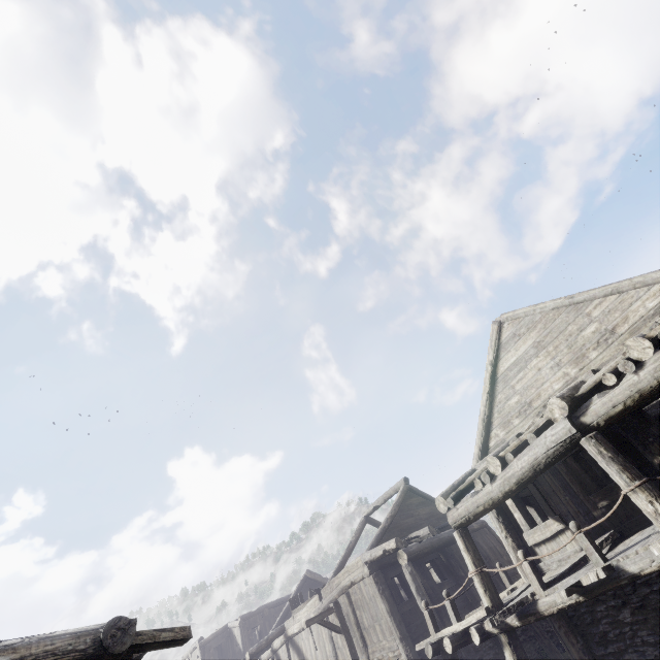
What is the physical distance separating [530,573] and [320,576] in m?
23.4

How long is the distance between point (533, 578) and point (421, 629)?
892 cm

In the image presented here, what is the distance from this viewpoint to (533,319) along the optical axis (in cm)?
1011

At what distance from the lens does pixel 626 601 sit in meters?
7.48

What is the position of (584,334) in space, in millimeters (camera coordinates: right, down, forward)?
(6927, 126, 8992)

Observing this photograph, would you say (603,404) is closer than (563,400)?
Yes

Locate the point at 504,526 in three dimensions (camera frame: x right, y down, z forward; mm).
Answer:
(5222, 5869, 9859)

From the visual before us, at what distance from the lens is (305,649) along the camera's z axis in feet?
56.6

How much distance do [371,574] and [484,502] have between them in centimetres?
850

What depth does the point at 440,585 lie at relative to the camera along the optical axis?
1502 centimetres

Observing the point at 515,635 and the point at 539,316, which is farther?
the point at 539,316

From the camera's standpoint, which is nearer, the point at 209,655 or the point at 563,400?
the point at 563,400

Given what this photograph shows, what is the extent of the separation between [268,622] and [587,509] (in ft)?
94.2

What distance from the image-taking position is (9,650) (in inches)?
124

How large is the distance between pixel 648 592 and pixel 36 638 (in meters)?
10.9

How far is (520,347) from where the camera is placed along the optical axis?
10414 mm

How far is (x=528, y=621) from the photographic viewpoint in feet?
23.3

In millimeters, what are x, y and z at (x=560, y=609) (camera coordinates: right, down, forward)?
(4627, 5621, 6625)

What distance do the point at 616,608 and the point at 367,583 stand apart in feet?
31.3

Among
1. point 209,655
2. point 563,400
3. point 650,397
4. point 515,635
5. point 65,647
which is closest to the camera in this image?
point 65,647

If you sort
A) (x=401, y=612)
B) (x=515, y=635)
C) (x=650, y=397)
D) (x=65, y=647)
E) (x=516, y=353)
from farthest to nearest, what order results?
(x=401, y=612) → (x=516, y=353) → (x=515, y=635) → (x=650, y=397) → (x=65, y=647)

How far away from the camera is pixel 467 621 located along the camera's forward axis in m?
8.20

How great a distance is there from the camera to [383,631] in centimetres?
1325
